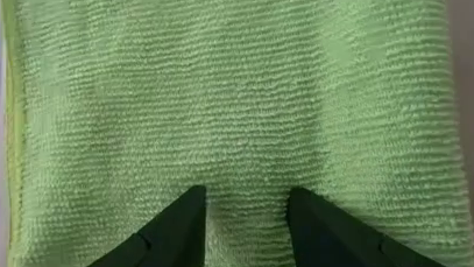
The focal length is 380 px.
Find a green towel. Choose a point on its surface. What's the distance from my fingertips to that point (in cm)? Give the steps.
Where the fingertips would meet: pixel (255, 206), depth: about 11.0 cm
Green towel: pixel (230, 67), depth: about 10.6 cm
Forward = object depth - fingertip depth = 10.6 - 11.0 = -0.4 cm
Right of the fingertips: about -0.8 cm
Down from the fingertips: about -4.0 cm
Total distance = sqrt(forward^2 + right^2 + down^2) = sqrt((-0.4)^2 + (-0.8)^2 + (-4.0)^2) = 4.1 cm
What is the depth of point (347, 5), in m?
0.10
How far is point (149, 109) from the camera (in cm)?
11.2
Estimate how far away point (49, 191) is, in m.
0.11
